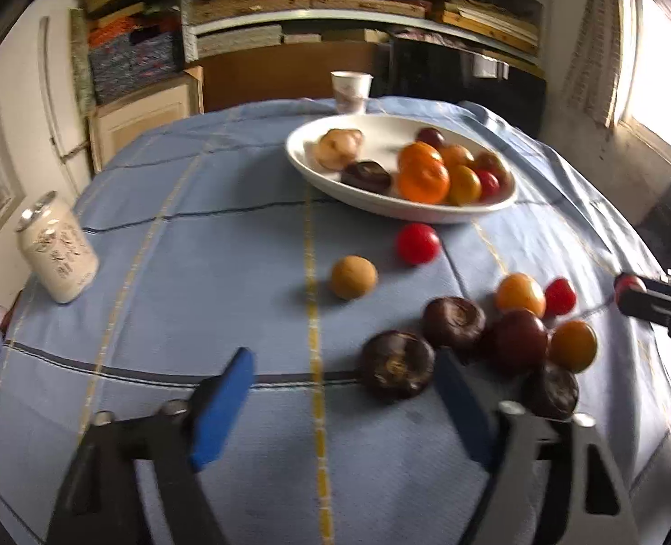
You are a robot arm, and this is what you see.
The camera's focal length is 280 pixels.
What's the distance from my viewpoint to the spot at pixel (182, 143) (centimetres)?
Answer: 39.5 centimetres
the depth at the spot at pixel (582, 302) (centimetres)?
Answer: 17.9 centimetres
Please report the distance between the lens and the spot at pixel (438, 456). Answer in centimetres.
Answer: 11.0 centimetres
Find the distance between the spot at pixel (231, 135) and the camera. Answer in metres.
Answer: 0.403 metres
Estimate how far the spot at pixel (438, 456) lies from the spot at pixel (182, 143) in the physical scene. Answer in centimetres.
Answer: 53.2 centimetres
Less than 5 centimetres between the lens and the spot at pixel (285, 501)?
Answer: No
